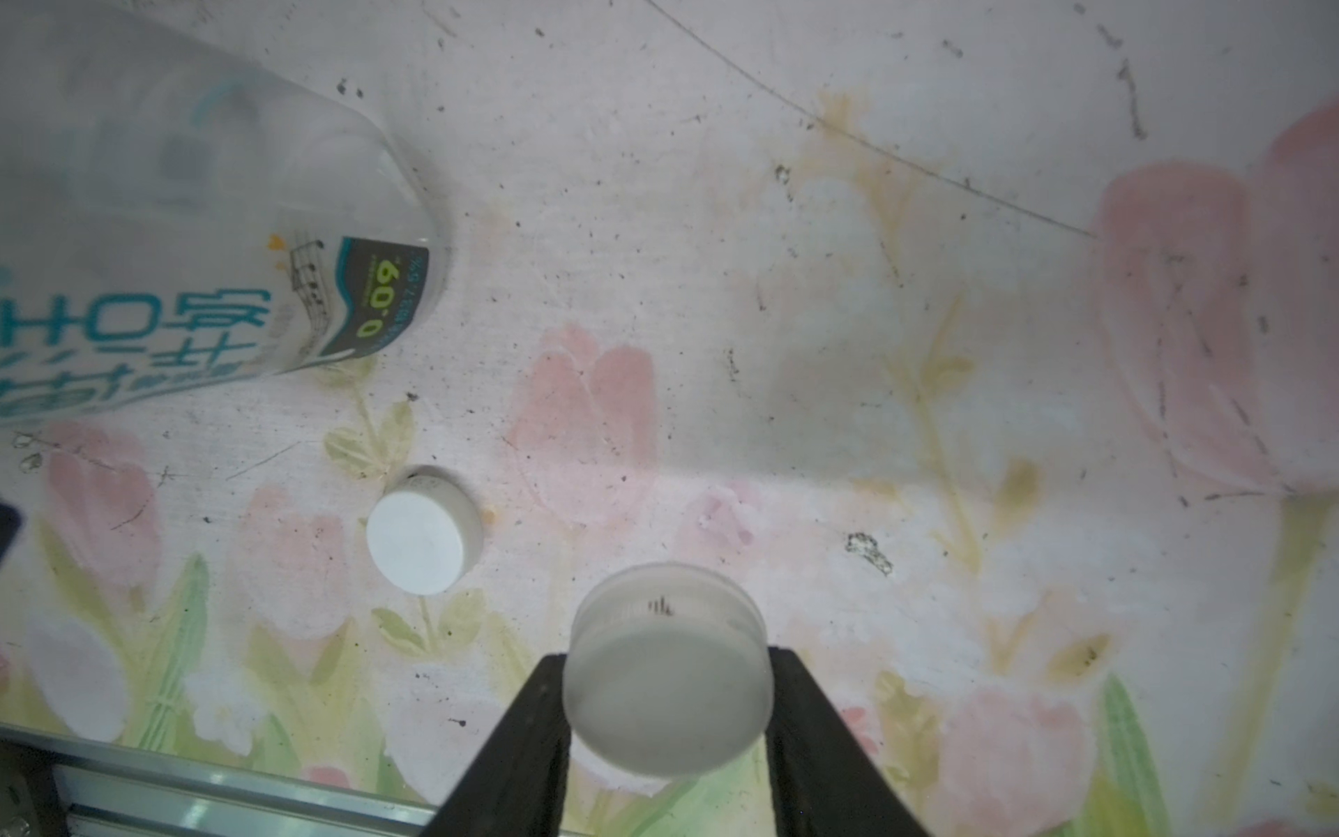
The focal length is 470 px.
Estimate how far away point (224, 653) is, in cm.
21.1
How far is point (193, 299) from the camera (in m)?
0.084
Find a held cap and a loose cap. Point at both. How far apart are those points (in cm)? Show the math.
Held cap: at (668, 678), depth ≈ 8.2 cm
Loose cap: at (423, 533), depth ≈ 16.9 cm
Offset in the image plane ≈ 8.7 cm
Depth offset = 16.9 − 8.2 = 8.7 cm
Total distance = √(offset in the image plane² + depth offset²) = √(8.7² + 8.7²) = 12.3 cm
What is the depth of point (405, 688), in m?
0.200
